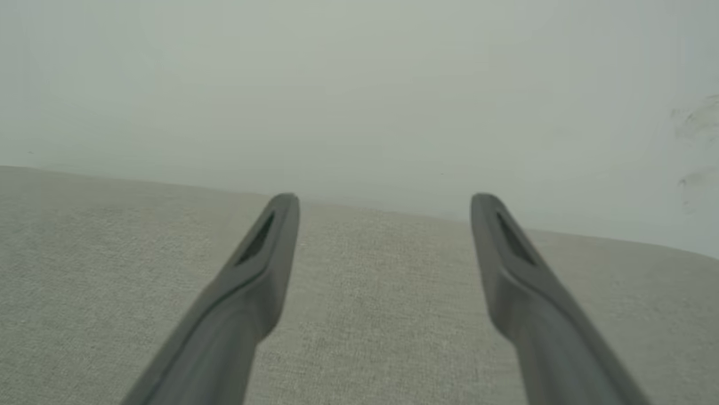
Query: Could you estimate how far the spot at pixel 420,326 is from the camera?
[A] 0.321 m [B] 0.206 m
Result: [A] 0.321 m
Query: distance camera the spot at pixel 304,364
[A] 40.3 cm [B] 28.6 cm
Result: [B] 28.6 cm
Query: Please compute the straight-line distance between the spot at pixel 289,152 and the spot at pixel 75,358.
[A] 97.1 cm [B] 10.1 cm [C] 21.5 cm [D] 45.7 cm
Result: [D] 45.7 cm
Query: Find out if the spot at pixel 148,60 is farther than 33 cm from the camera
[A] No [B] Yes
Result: [B] Yes
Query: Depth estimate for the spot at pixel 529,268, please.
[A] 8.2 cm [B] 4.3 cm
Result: [A] 8.2 cm
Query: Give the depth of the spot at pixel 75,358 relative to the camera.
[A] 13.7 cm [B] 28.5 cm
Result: [B] 28.5 cm
